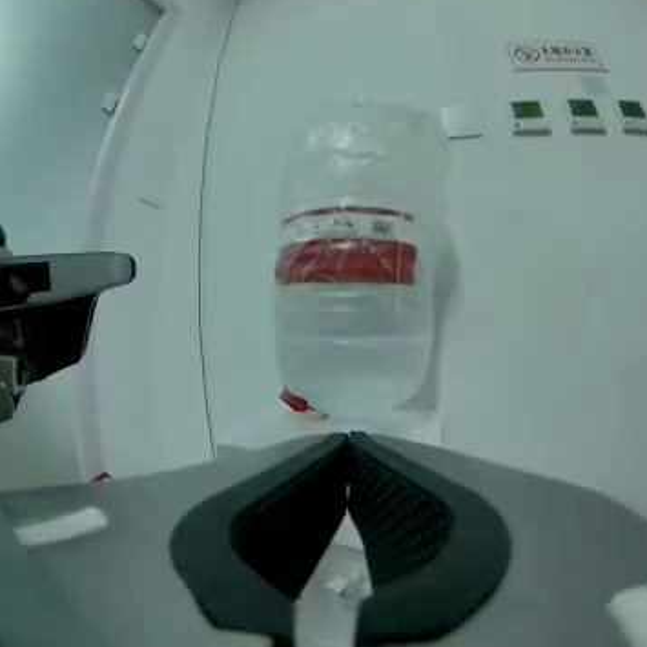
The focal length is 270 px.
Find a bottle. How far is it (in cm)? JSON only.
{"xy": [361, 197], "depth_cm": 35.5}
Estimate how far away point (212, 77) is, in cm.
92.9
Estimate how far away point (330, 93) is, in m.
0.702
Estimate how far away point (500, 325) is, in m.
0.496
